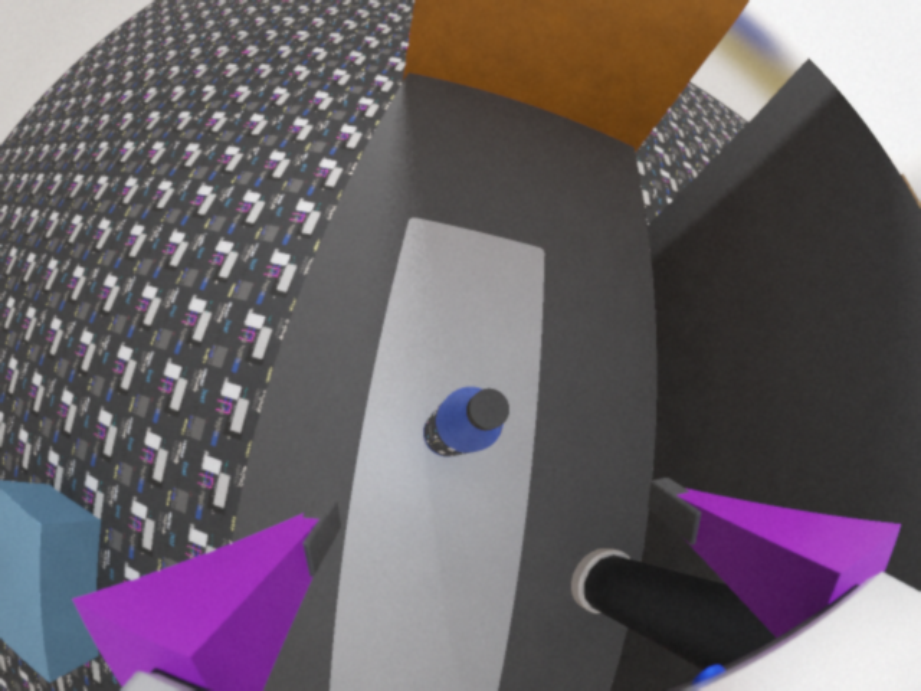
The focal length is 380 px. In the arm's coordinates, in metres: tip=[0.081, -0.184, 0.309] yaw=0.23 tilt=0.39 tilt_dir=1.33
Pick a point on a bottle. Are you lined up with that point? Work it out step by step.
Bottle: at (458, 425)
Where the gripper would land: (414, 482)
Gap right in the image: about 0.023 m
Gap up in the image: about 0.050 m
Image right, in the arm's axes = (cos(yaw), sin(yaw)) = (cos(0.23), sin(0.23)) = (0.974, 0.228)
Image up, in the arm's axes = (-sin(yaw), cos(yaw)) = (-0.228, 0.974)
Move = gap right * image right + gap up * image up = 0.023 * (0.974, 0.228) + 0.050 * (-0.228, 0.974) = (0.011, 0.054) m
Target = tip + move = (0.081, -0.184) + (0.011, 0.054) = (0.092, -0.130) m
Length of the move = sqrt(0.011^2 + 0.054^2) = 0.055 m
Lined up (within 0.02 m)? 0.055 >= 0.02, so no
